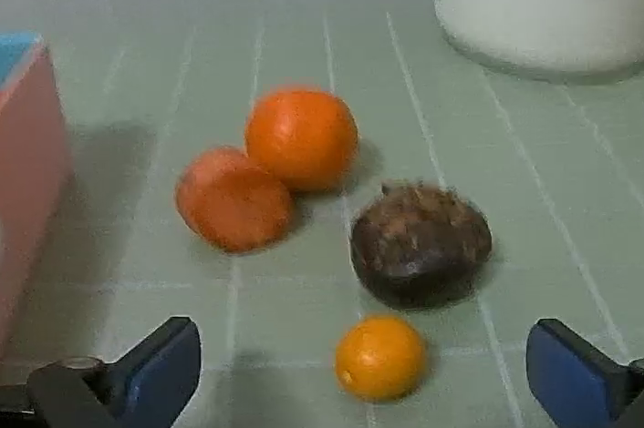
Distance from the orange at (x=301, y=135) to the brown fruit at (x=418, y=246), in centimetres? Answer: 6.2 centimetres
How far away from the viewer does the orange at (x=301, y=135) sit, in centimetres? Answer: 22.7 centimetres
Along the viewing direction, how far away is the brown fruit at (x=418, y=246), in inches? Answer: 7.4 inches
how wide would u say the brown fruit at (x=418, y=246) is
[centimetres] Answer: 3.8 centimetres
